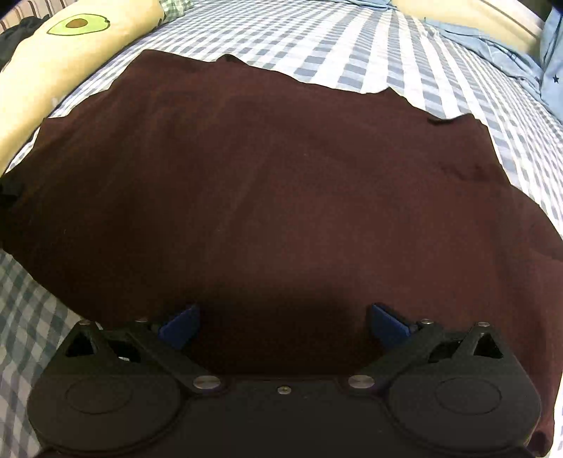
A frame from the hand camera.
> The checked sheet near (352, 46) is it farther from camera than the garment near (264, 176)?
Yep
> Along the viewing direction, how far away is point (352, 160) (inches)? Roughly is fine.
It's 9 in away.
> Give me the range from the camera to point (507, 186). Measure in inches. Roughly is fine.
Depth: 8 in.
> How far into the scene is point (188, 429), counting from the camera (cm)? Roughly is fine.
Somewhere near 4 cm.
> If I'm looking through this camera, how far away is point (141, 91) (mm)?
Close to 266 mm.
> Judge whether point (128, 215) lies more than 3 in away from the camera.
Yep
